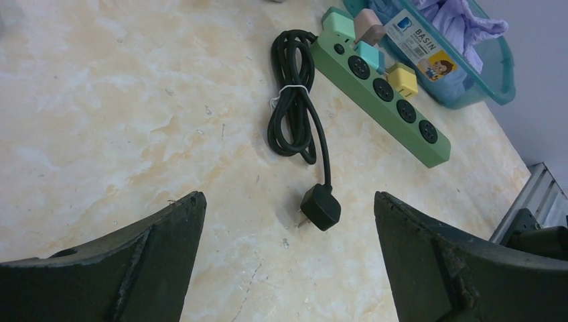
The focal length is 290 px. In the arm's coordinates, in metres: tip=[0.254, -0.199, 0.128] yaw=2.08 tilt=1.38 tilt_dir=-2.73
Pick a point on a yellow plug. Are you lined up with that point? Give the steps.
Yellow plug: pixel (401, 77)
Where the gripper would land if lowered vertically: (226, 242)
Offset right in the picture ≈ 0.232 m
Offset up in the picture ≈ 0.261 m
Picture right, in the arm's axes = (cos(yaw), sin(yaw)) = (cos(2.08), sin(2.08)) = (-0.487, 0.873)
Picture up, in the arm's axes = (-sin(yaw), cos(yaw)) = (-0.873, -0.487)
Move = offset right · picture right + offset up · picture up = 0.232 · (-0.487, 0.873) + 0.261 · (-0.873, -0.487) = (-0.341, 0.075) m
Target = tip + move = (0.254, -0.199) + (-0.341, 0.075) = (-0.087, -0.124) m
Length of the move = √((-0.341)² + 0.075²) = 0.349 m
Lined up (within 0.02 m)? 0.349 ≥ 0.02, so no
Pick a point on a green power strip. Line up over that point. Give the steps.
Green power strip: pixel (343, 67)
Where the gripper would land if lowered vertically: (226, 242)
Offset right in the picture ≈ 0.118 m
Offset up in the picture ≈ 0.224 m
Picture right, in the arm's axes = (cos(yaw), sin(yaw)) = (cos(2.08), sin(2.08)) = (-0.487, 0.873)
Picture up, in the arm's axes = (-sin(yaw), cos(yaw)) = (-0.873, -0.487)
Move = offset right · picture right + offset up · picture up = 0.118 · (-0.487, 0.873) + 0.224 · (-0.873, -0.487) = (-0.253, -0.006) m
Target = tip + move = (0.254, -0.199) + (-0.253, -0.006) = (0.001, -0.205) m
Length of the move = √((-0.253)² + (-0.006)²) = 0.253 m
Lined up before moving (within 0.02 m)? 0.253 ≥ 0.02, so no
